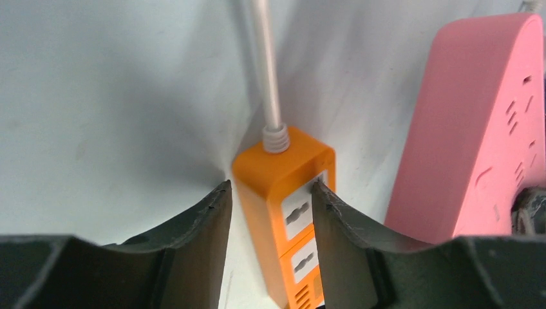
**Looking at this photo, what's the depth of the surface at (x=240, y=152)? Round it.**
6 inches

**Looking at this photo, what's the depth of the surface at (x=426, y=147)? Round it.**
5 inches

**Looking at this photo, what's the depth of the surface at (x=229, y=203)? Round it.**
5 inches

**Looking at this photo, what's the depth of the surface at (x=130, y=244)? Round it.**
3 inches

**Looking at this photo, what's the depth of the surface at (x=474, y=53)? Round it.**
4 inches

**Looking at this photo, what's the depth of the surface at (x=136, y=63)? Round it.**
4 inches

